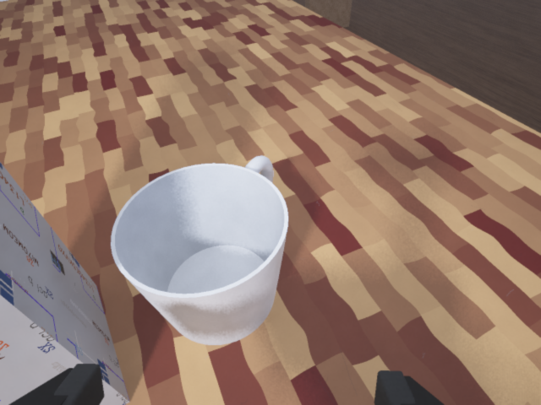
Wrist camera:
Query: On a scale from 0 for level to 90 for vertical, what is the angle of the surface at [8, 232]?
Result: ~90°
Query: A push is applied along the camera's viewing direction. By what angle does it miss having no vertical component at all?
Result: ~46°
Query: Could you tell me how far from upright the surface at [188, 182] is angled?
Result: ~6°
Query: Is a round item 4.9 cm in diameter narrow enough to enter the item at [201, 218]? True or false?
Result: True
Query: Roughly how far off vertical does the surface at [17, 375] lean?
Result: ~0°
